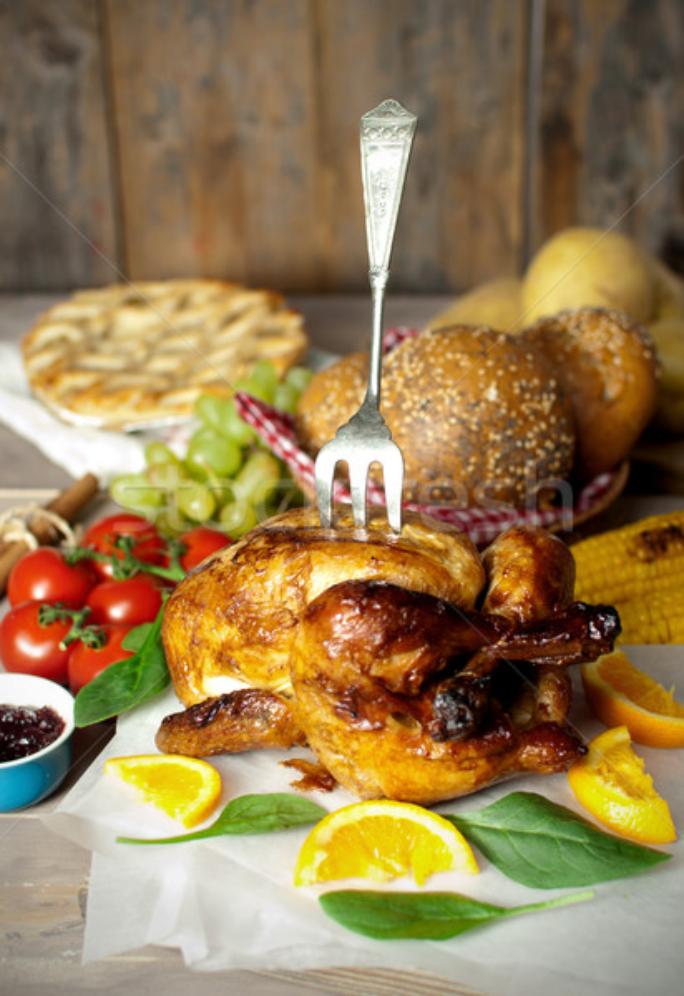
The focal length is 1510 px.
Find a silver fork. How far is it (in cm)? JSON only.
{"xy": [379, 236], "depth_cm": 62.9}
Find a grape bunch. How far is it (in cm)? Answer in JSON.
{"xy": [218, 465], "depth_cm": 89.9}
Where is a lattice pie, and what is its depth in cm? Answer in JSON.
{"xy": [155, 349], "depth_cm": 112.0}
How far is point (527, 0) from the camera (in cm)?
131.6
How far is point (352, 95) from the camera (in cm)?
138.2
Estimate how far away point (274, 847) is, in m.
0.596
